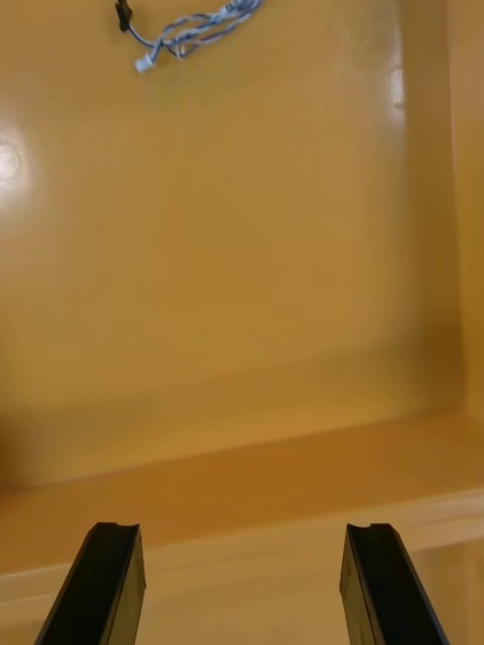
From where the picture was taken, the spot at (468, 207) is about 23.6 centimeters away.
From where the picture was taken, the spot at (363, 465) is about 24.6 centimeters away.
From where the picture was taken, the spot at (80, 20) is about 20.9 centimeters away.
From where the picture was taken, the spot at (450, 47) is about 21.9 centimeters away.
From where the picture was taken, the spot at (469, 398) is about 27.2 centimeters away.
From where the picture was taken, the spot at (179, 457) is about 27.7 centimeters away.
